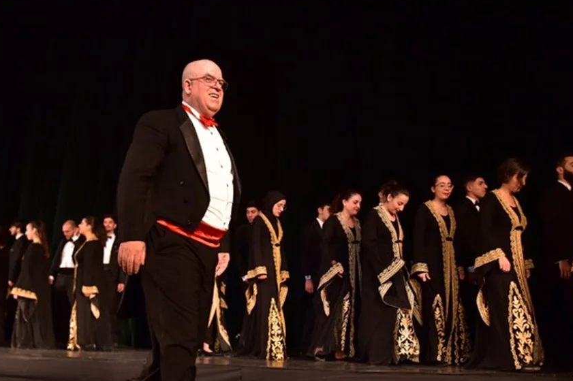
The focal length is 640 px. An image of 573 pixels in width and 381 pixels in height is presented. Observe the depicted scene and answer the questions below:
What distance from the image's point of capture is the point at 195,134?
242 centimetres

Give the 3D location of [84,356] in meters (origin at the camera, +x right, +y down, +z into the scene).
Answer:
(-1.71, 1.40, 5.33)

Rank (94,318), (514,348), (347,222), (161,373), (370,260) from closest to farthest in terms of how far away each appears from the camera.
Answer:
(161,373) < (514,348) < (370,260) < (347,222) < (94,318)

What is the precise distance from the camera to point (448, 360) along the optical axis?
5.16m

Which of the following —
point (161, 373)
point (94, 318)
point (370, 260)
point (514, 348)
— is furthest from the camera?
point (94, 318)

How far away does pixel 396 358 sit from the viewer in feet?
15.9

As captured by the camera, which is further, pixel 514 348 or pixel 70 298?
pixel 70 298

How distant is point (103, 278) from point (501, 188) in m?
4.51

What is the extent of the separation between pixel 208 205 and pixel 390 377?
2.16 m

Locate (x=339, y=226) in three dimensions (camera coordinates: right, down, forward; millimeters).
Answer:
(489, 332, 5952)

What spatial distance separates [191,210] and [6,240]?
6.54m

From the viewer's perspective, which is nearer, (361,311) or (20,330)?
(361,311)

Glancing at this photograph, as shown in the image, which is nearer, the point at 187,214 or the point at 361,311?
the point at 187,214

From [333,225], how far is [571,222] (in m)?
2.05

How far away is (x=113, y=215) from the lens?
25.5ft

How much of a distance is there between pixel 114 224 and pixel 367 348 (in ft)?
12.3

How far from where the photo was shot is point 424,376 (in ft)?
12.8

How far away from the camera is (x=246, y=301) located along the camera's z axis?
20.6 feet

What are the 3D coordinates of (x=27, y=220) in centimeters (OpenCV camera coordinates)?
(-395, 45, 966)

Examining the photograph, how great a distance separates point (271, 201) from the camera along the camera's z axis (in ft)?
20.0

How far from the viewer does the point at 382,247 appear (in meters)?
5.02

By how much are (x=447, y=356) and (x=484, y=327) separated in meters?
0.83

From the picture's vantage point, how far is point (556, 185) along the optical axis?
5.25 metres
